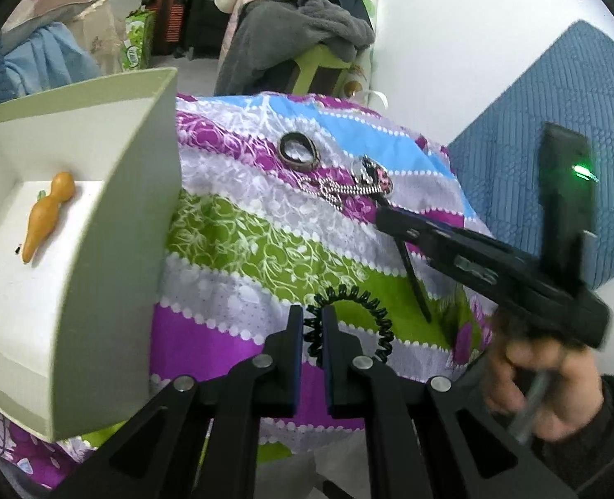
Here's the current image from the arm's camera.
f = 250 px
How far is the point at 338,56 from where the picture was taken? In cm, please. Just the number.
51.7
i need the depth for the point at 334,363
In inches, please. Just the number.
3.1
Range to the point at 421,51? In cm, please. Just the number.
47.7
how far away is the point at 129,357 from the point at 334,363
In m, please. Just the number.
0.094
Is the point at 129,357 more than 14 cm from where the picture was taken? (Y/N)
N.
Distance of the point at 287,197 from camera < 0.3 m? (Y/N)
Y.
